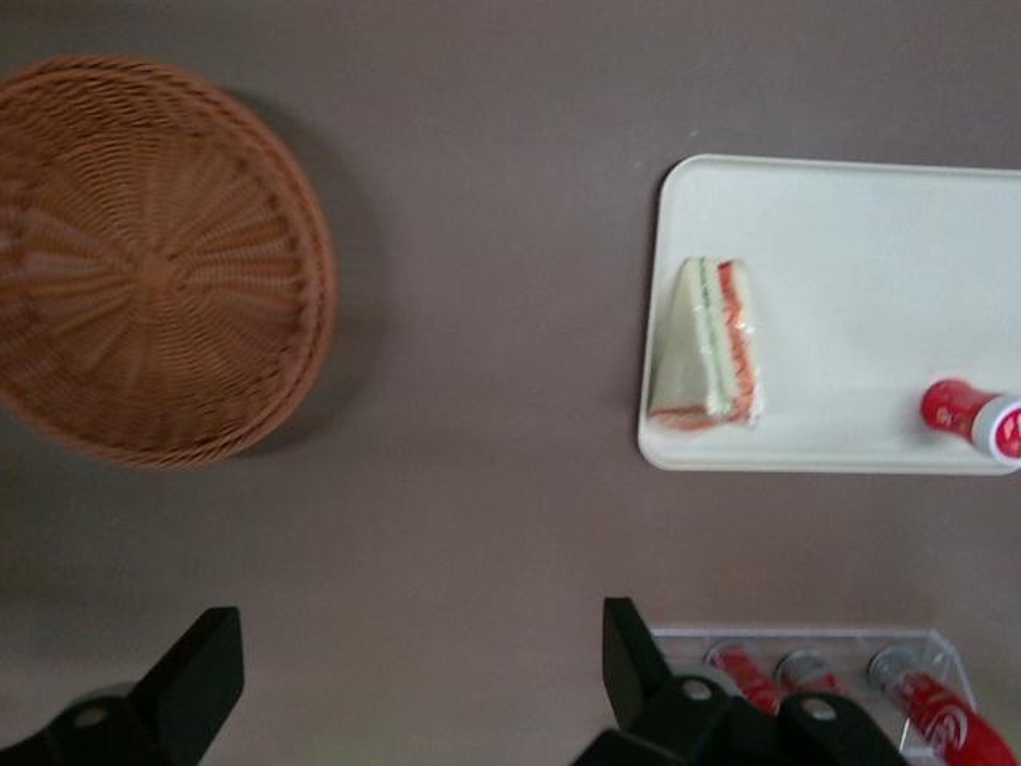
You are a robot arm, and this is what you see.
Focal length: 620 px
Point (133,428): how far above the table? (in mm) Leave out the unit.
33
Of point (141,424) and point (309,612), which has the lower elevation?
point (309,612)
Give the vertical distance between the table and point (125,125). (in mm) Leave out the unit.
22
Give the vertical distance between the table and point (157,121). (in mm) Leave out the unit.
25
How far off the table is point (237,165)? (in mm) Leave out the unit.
18
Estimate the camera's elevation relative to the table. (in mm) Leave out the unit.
520
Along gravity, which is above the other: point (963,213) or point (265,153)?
point (265,153)
